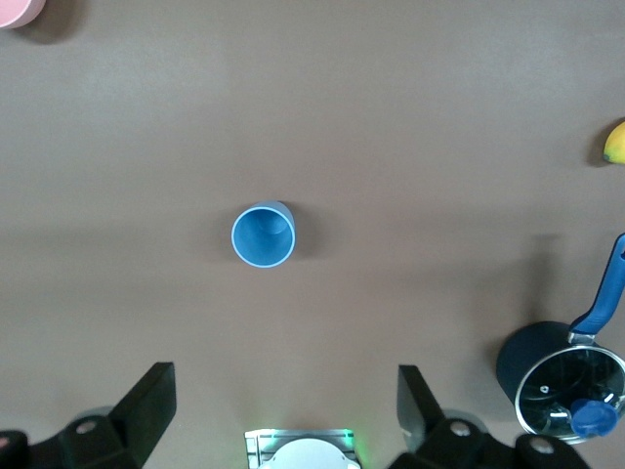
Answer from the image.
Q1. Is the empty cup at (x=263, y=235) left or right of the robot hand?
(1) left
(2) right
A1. 1

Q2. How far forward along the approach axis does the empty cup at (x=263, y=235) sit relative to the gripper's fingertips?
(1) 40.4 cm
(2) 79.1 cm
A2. 1

